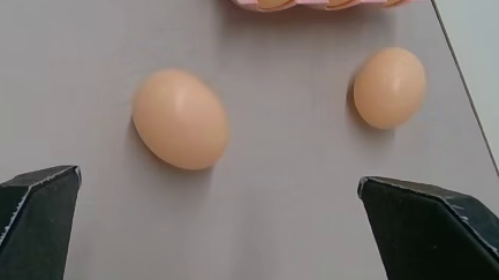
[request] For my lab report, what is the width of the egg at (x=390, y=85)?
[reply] 4.6 cm
